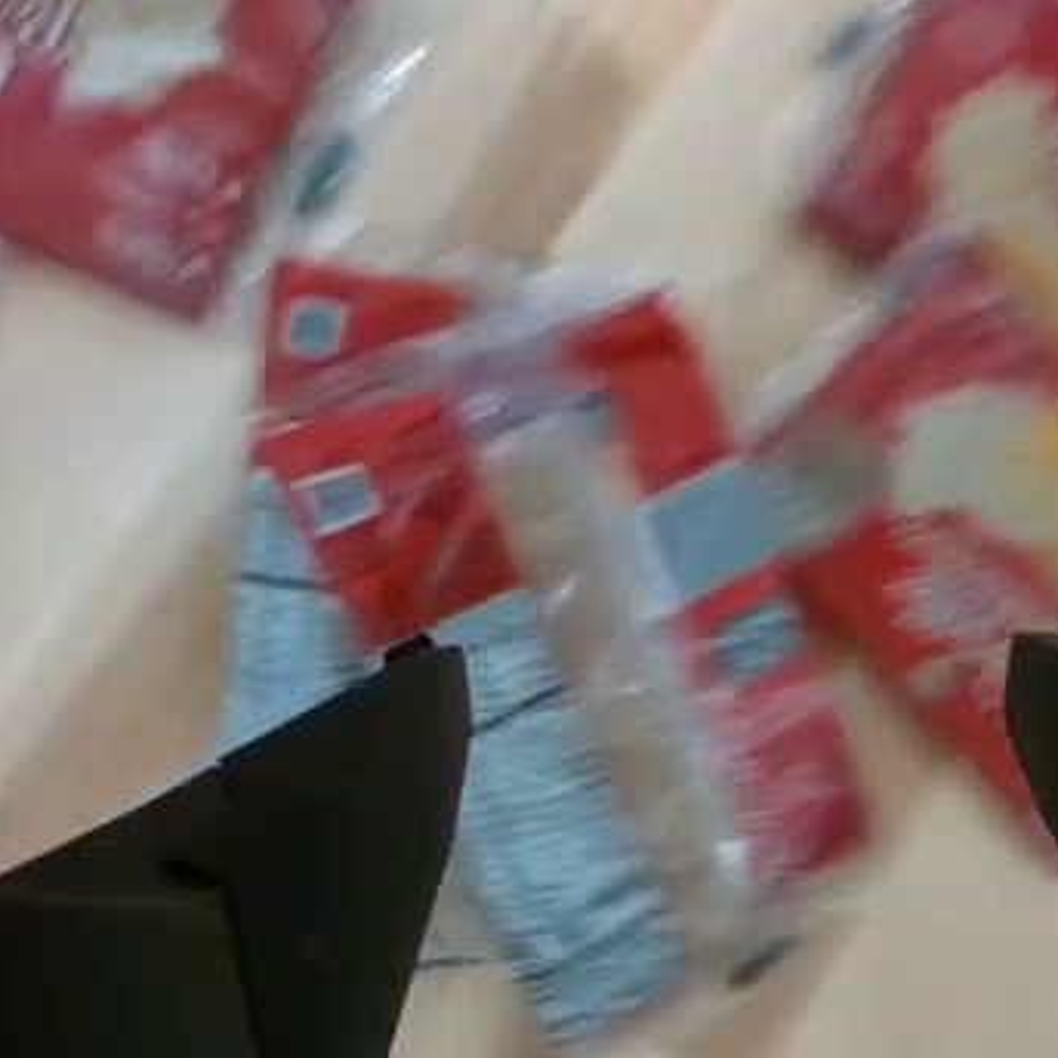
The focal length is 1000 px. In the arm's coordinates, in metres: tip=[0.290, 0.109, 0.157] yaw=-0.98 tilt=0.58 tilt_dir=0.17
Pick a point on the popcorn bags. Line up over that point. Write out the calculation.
Popcorn bags: pixel (547, 609)
Where the gripper would land: (533, 686)
Gap right in the image ≈ 0.003 m
Gap up in the image ≈ 0.019 m
Image right, in the arm's axes = (cos(yaw), sin(yaw)) = (cos(-0.98), sin(-0.98)) = (0.557, -0.830)
Image up, in the arm's axes = (-sin(yaw), cos(yaw)) = (0.830, 0.557)
Move = gap right × image right + gap up × image up = 0.003 × (0.557, -0.830) + 0.019 × (0.830, 0.557) = (0.017, 0.008) m
New position = tip + move = (0.290, 0.109) + (0.017, 0.008) = (0.307, 0.117) m
Distance to move = √(0.017² + 0.008²) = 0.019 m
Lined up before the move (within 0.02 m)? 0.019 < 0.02, so yes
